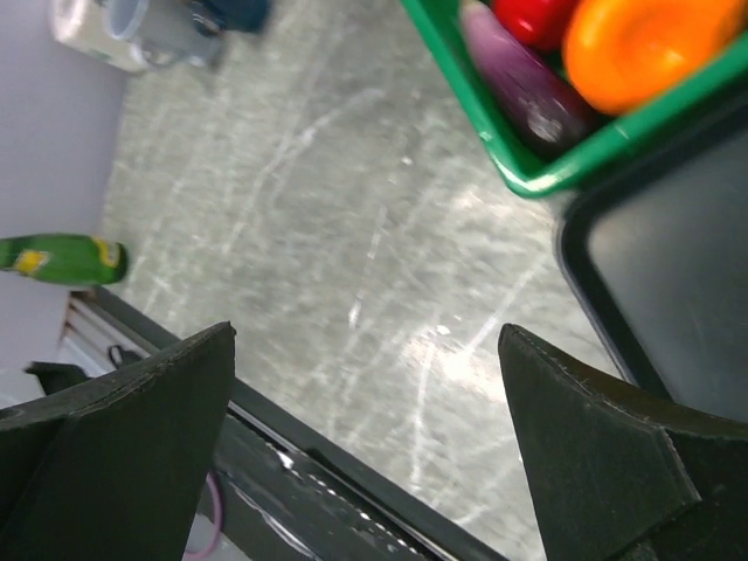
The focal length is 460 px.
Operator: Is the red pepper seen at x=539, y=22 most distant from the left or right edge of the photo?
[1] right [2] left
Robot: 2
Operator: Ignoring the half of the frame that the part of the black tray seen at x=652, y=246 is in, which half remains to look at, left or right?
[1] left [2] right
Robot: 1
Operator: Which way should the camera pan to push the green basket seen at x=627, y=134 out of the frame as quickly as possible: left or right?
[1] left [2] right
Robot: 1
